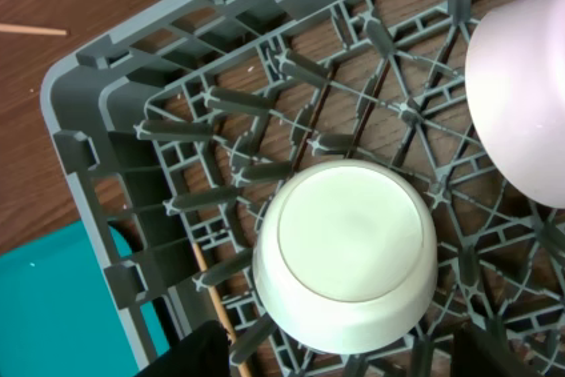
Before grasping the dish rack at x=284, y=69, what lateral and vertical alignment move is needed? Measure in centimetres.
=> left 3.3 and up 2.9
How far in the gripper's pointing direction does the white bowl at x=347, y=241 lie beyond the fingertips? Measure in centimetres. Digits only.
=> 13.1
remaining fingertip advance to the dish rack at x=284, y=69? Measure in centimetres. Digits only.
=> 18.5
How far across, left or right, is the white bowl at x=347, y=241 from the jaws? Measure in centimetres.
=> right 0.4
